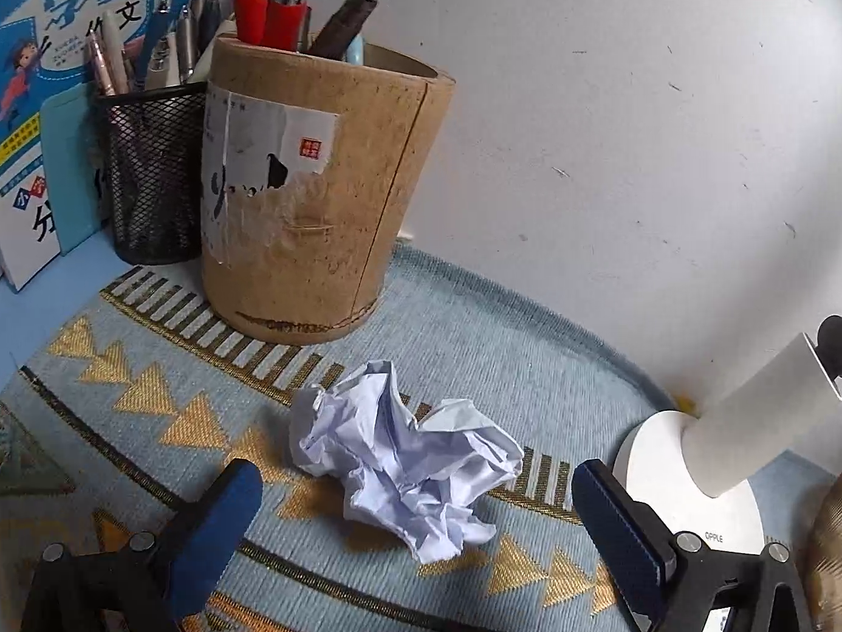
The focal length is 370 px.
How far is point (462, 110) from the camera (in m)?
0.151
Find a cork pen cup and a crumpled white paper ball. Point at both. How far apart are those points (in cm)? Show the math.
Cork pen cup: at (310, 204), depth ≈ 10.9 cm
Crumpled white paper ball: at (407, 465), depth ≈ 10.6 cm
Difference across the image ≈ 8.6 cm
Depth difference = 10.9 - 10.6 = 0.3 cm
Straight-line distance = sqrt(difference across the image^2 + depth difference^2) = sqrt(8.6^2 + 0.3^2) = 8.6 cm
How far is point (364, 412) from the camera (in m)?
0.110
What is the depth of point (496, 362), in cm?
19.0
